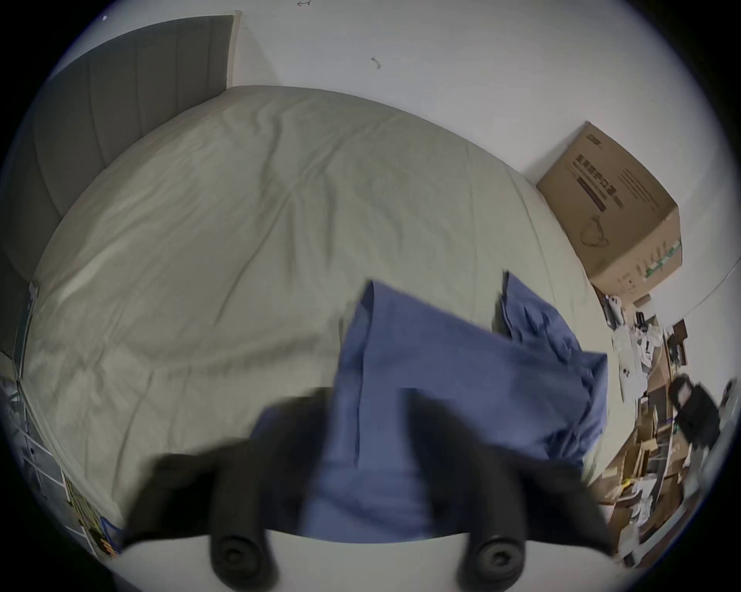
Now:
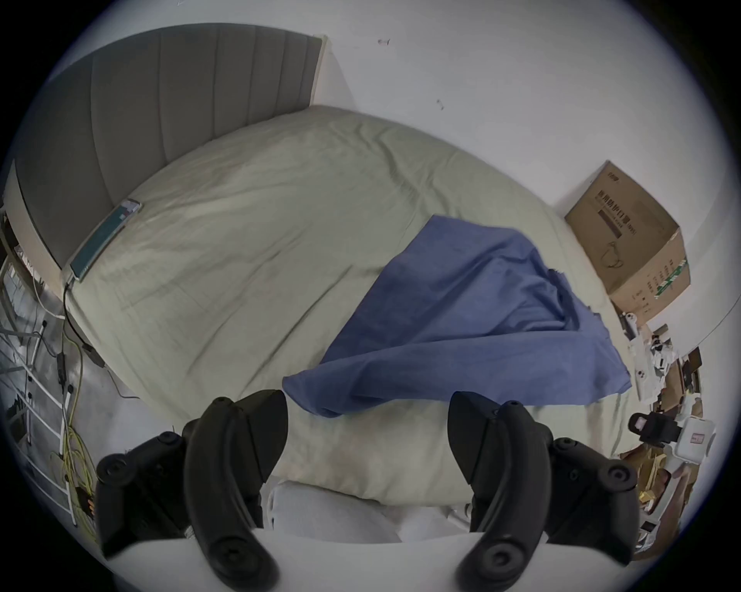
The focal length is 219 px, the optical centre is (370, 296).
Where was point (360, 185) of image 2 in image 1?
[204, 203]
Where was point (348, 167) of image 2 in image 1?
[204, 176]
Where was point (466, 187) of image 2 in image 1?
[389, 160]
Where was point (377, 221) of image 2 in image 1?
[200, 268]
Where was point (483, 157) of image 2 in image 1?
[433, 120]
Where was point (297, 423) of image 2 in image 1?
out of view
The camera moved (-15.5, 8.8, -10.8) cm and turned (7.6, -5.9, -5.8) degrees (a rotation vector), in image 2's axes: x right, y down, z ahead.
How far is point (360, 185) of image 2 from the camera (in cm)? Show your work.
In image 1: (204, 203)
Lens distortion: too large to triangulate
Depth by eye ≈ 34.8 cm
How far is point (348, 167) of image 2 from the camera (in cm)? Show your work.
In image 1: (204, 176)
Lens distortion: too large to triangulate
Depth by eye ≈ 37.9 cm
